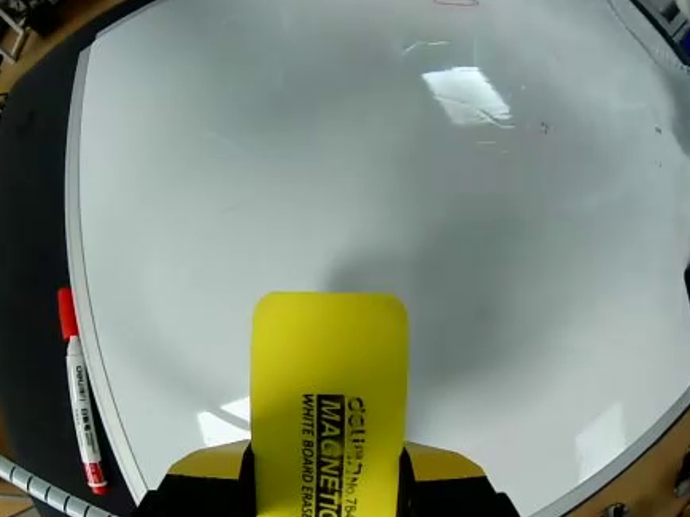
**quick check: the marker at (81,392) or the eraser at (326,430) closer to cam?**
The eraser is nearer the lens.

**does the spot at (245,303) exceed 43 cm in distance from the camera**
no

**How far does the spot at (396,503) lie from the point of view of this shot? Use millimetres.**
I'd say 77 mm.

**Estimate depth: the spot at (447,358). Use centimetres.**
Somewhere near 17.5 cm.

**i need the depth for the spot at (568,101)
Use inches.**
Roughly 8.7 in.

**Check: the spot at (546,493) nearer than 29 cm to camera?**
yes

